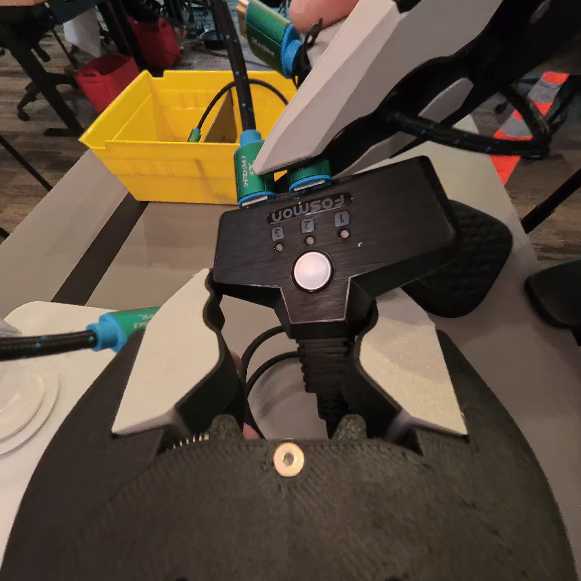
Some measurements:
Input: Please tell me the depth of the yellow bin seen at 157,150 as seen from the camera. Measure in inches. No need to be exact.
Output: 12in from the camera.
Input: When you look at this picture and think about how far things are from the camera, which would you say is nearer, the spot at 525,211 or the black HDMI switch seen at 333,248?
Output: The black HDMI switch seen at 333,248 is nearer the lens.
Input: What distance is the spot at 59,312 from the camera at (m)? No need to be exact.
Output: Maybe 0.30m.
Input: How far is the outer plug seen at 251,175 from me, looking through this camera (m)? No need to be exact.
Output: The camera is 0.11m from the outer plug seen at 251,175.
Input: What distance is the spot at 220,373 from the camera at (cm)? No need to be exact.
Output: Somewhere near 7cm.
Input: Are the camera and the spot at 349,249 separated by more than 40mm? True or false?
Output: True.
